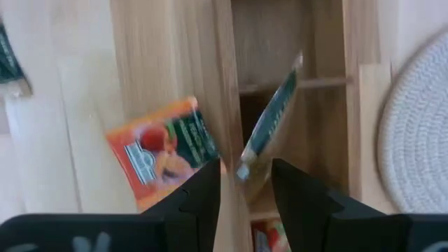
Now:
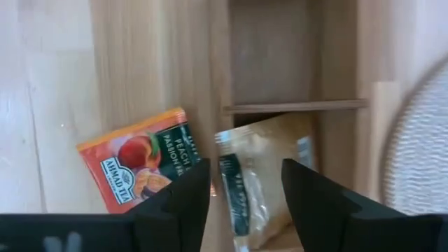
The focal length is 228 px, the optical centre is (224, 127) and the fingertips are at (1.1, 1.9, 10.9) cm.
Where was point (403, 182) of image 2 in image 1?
[396, 153]
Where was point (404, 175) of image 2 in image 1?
[396, 147]
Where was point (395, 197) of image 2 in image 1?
[390, 168]
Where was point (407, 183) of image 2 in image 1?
[399, 154]
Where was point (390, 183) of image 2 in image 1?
[384, 155]
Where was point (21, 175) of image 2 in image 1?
[56, 162]
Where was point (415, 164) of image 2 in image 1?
[406, 137]
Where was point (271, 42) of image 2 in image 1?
[270, 34]
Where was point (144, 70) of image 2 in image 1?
[159, 65]
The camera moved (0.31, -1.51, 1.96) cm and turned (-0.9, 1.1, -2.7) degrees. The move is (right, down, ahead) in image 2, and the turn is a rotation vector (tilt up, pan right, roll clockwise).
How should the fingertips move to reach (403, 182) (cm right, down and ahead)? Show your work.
In image 1: (396, 153)
Lens distortion: small
Without the rotation = (396, 153) rotated by (0.9, -1.1, 2.7) degrees = (388, 157)
Parallax in y = 157 - 182 = -25 px
Pixels from centre = 157 - 127 = 30 px
Depth = (focal length * move down - pixels from centre * move ahead) / parallax = (228 * (-1.51) - 30 * 1.96) / (-25) = (-344.28 - 58.8) / (-25) = -403.08 / (-25) = 16.1 cm
Right of the camera: about 12.9 cm
Down from the camera: about 3.9 cm
Offset = (right, down, depth) - fingertips = (12.9, 3.9, 16.1) - (1.1, 1.9, 10.9) = (11.8, 2.0, 5.2) cm
Is that point where the fingertips would close? no
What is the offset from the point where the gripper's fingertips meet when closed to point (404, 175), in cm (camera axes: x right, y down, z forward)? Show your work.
In image 1: (396, 147)
Lens distortion: small
Without the rotation = (396, 147) rotated by (0.9, -1.1, 2.7) degrees = (388, 151)
Parallax in y = 151 - 175 = -24 px
Pixels from centre = 151 - 127 = 24 px
Depth = (focal length * move down - pixels from centre * move ahead) / parallax = (228 * (-1.51) - 24 * 1.96) / (-24) = (-344.28 - 47.04) / (-24) = -391.32 / (-24) = 16.3 cm
Right of the camera: about 13.1 cm
Down from the camera: about 3.5 cm
Offset = (right, down, depth) - fingertips = (13.1, 3.5, 16.3) - (1.1, 1.9, 10.9) = (12.0, 1.6, 5.4) cm
Is that point where the fingertips would close? no
